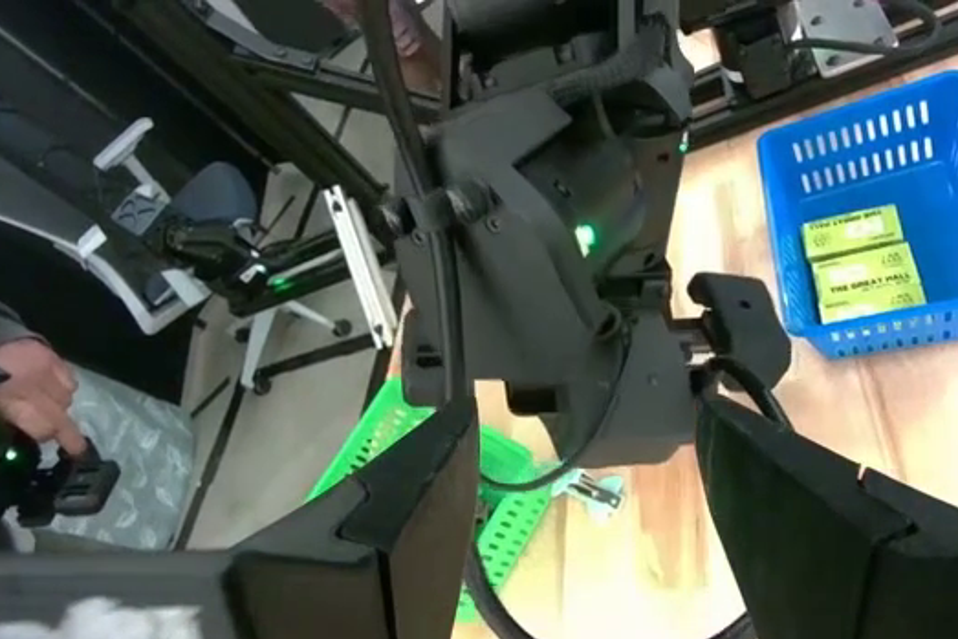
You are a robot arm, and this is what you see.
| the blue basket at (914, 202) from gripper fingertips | 34 cm. |
